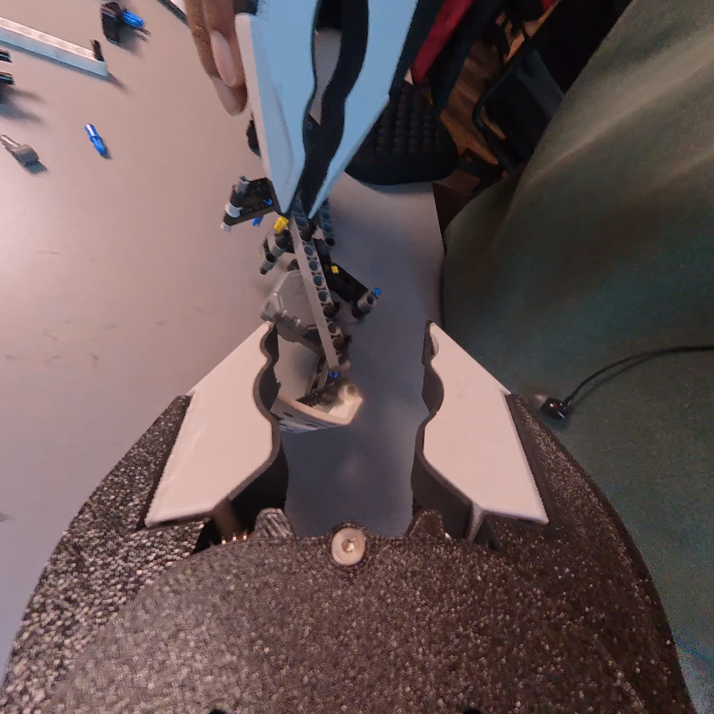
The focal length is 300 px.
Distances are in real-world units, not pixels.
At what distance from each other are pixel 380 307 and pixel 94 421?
18.3cm

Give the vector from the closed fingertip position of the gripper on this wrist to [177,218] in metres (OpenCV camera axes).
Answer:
(-0.110, -0.071, 0.032)

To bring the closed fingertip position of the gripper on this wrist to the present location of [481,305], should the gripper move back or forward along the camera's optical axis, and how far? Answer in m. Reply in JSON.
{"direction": "forward", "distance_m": 0.067}

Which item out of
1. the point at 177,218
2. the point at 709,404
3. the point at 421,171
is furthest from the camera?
the point at 421,171

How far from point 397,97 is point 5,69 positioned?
0.306 meters

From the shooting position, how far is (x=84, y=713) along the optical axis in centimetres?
3.6

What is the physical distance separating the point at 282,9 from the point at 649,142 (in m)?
0.182

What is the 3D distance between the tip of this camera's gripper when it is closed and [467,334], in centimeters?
11.1

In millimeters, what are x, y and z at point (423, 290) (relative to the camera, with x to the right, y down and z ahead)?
(58, -59, 265)

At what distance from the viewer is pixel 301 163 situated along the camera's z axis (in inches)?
5.06

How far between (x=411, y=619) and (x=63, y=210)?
22.9cm

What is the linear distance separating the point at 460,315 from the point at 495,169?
1.773 metres

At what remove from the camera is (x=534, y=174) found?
209 millimetres

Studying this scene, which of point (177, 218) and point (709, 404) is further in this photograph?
point (177, 218)

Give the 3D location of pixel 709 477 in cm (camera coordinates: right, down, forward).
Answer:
(15.5, 5.3, 13.2)

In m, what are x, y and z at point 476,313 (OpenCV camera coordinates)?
(0.089, -0.032, 0.221)

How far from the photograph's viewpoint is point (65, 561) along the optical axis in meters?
0.054

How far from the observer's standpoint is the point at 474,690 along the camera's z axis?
38 millimetres

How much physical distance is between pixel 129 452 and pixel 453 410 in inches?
3.37

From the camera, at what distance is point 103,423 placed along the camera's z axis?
0.137 m

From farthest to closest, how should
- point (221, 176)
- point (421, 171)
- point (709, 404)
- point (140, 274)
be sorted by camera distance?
point (421, 171) > point (221, 176) > point (140, 274) > point (709, 404)

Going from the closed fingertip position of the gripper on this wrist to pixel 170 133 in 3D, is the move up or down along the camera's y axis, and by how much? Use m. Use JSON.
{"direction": "up", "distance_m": 0.136}

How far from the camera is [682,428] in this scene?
0.138 metres

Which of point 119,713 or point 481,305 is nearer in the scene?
point 119,713

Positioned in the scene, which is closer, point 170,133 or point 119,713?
point 119,713

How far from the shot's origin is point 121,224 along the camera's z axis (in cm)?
16.8

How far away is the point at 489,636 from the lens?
1.67 inches
